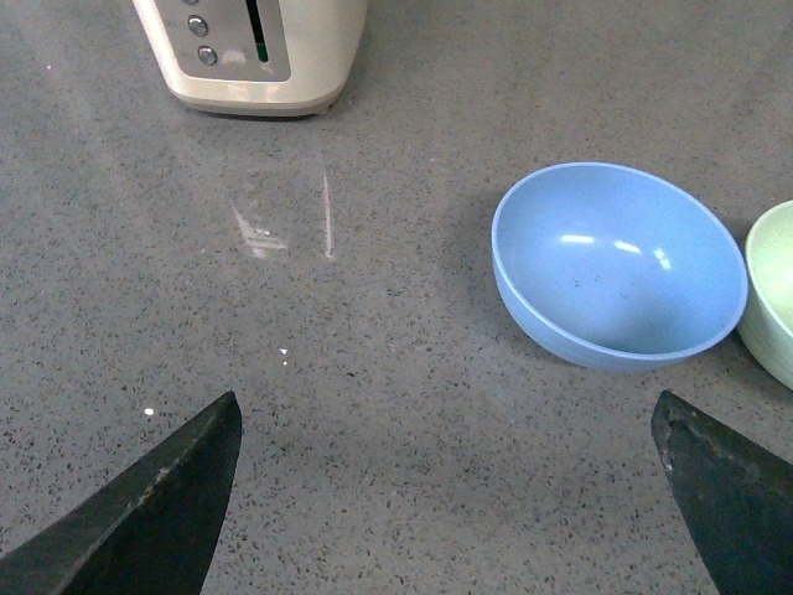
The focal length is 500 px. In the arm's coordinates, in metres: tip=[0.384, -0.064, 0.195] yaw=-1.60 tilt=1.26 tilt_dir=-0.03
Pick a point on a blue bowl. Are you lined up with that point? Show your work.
Blue bowl: pixel (620, 262)
Where the gripper would land if it went straight down: (405, 589)
Offset right in the picture ≈ 0.134 m
Offset up in the picture ≈ 0.177 m
Picture right, in the arm's axes = (cos(yaw), sin(yaw)) = (cos(-1.60), sin(-1.60)) = (-0.029, -1.000)
Picture up, in the arm's axes = (-sin(yaw), cos(yaw)) = (1.000, -0.029)
Move = offset right · picture right + offset up · picture up = 0.134 · (-0.029, -1.000) + 0.177 · (1.000, -0.029) = (0.173, -0.139) m
Target = tip + move = (0.384, -0.064) + (0.173, -0.139) = (0.557, -0.203) m
Length of the move = √(0.173² + (-0.139)²) = 0.222 m
Lined up (within 0.02 m)? 0.222 ≥ 0.02, so no
